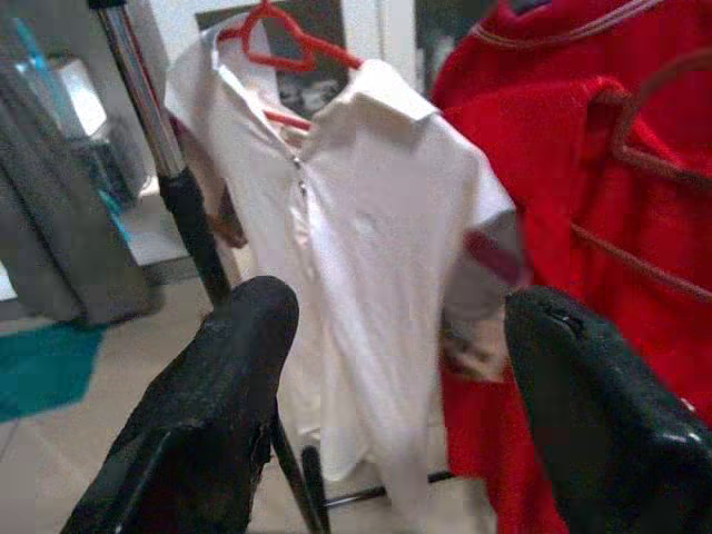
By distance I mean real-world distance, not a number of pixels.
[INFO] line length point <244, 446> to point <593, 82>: 26.3 centimetres
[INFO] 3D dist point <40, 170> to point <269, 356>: 117.7 centimetres
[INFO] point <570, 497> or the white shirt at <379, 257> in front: Point <570, 497>
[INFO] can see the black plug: 0
